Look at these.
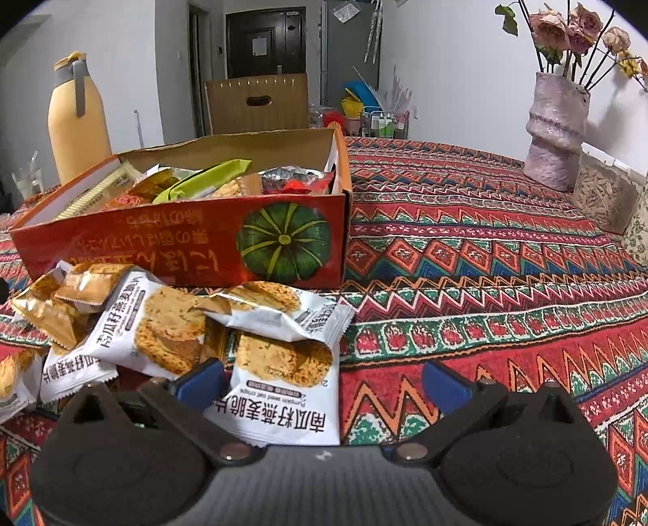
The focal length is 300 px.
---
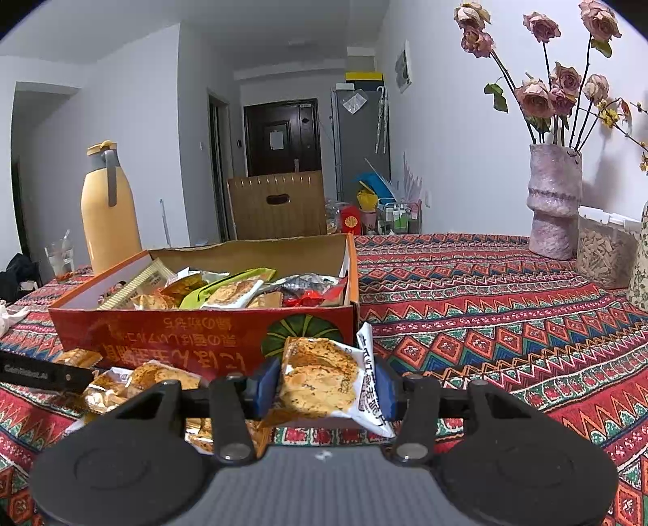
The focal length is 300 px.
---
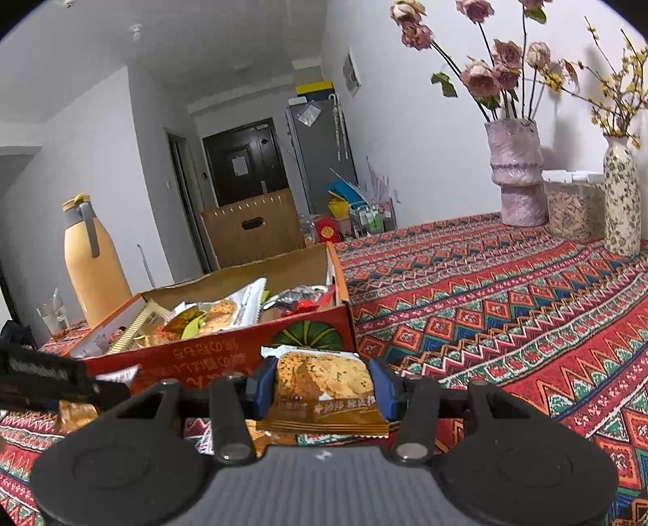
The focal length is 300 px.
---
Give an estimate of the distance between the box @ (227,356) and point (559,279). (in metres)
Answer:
0.386 m
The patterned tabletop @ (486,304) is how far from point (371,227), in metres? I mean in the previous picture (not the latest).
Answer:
1.752 m
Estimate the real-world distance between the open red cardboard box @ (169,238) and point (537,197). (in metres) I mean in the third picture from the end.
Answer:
0.520 m
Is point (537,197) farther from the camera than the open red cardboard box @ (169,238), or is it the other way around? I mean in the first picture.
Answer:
Point (537,197)
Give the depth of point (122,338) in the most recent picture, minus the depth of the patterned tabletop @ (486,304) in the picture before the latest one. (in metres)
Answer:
-0.057 m
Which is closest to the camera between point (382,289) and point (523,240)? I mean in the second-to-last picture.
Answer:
Point (382,289)
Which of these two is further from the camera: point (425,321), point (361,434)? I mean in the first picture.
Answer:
Point (425,321)
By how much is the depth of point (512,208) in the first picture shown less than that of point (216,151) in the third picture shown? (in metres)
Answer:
3.964 m
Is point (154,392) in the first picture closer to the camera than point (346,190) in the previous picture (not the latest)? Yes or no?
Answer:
Yes
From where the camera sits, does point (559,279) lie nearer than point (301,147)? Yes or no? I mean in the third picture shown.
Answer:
Yes
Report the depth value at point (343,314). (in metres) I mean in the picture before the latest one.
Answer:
0.197 m
